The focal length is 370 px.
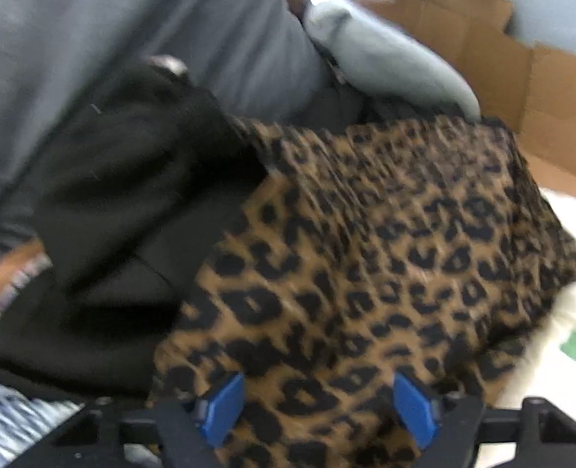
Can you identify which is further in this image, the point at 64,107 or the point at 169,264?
the point at 64,107

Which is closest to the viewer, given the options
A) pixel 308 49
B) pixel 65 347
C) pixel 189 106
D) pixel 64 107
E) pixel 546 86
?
pixel 65 347

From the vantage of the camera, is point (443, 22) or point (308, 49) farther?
point (443, 22)

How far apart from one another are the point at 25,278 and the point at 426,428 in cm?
23.1

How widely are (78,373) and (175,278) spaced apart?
0.251 ft

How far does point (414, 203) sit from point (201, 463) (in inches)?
9.95

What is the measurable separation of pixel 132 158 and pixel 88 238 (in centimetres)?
4.9

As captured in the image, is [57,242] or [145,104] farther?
[145,104]

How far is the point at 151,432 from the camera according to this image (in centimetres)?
7.8

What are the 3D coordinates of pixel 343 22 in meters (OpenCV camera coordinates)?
(0.056, -0.242, 0.355)

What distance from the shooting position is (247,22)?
1.039ft

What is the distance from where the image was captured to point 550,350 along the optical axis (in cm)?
25.5

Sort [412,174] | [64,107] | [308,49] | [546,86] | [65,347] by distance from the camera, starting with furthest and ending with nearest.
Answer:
[546,86] → [308,49] → [412,174] → [64,107] → [65,347]

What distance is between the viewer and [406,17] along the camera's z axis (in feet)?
1.733

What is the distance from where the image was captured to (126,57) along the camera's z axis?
0.844 feet

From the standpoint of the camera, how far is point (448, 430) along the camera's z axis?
6.7 cm

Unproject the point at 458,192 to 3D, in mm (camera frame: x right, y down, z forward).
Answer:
(132, -36, 262)

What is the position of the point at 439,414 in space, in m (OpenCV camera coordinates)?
(0.040, 0.047, 0.080)

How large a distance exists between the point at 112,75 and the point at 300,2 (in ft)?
0.902

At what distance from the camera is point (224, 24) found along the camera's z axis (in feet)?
0.997

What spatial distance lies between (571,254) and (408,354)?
202 mm

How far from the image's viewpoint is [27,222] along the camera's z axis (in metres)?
0.215

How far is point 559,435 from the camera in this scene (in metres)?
0.060
